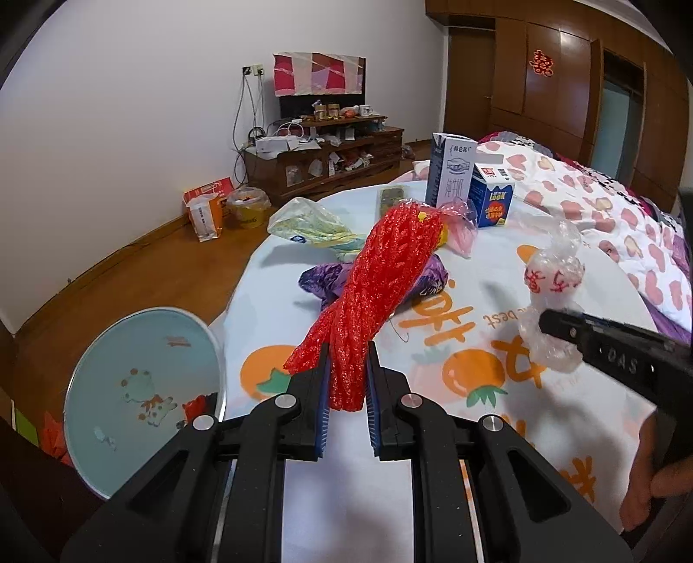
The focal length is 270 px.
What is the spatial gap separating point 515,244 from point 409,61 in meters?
3.456

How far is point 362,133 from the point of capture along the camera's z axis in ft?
6.789

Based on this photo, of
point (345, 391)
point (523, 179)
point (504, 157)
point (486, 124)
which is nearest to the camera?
point (345, 391)

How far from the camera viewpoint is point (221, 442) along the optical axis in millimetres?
62

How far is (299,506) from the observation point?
115mm

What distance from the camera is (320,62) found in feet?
5.128

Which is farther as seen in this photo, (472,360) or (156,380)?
(156,380)

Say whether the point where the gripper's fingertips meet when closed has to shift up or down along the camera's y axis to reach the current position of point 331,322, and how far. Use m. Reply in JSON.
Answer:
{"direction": "up", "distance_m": 0.018}

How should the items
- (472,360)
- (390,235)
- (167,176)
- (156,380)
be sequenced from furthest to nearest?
(167,176) > (156,380) > (472,360) > (390,235)

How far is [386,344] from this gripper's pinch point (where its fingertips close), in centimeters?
9.1

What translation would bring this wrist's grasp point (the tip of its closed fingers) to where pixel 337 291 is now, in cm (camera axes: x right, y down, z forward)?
(-0.7, -3.0, 7.9)

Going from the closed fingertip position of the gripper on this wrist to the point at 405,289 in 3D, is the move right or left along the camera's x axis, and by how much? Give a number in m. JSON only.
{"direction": "right", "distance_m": 0.028}

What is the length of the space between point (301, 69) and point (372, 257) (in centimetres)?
214.5

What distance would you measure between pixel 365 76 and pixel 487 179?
2.409m

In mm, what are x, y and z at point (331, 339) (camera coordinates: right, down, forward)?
(-6, 23, 109)

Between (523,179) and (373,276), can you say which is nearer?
(373,276)

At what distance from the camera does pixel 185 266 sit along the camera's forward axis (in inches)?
51.73

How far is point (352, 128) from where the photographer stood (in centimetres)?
196.7

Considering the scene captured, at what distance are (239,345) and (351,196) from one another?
306mm

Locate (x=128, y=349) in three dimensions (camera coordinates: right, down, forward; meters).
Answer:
(-0.274, 0.081, 0.245)

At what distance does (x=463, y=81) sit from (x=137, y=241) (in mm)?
4408

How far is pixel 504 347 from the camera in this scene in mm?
206

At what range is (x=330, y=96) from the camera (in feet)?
5.972

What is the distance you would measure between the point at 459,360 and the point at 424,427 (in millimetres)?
154

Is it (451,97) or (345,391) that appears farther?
(451,97)

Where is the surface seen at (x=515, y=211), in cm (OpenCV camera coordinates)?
(30.7, -13.3, 40.3)

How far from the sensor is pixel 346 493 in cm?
12.2
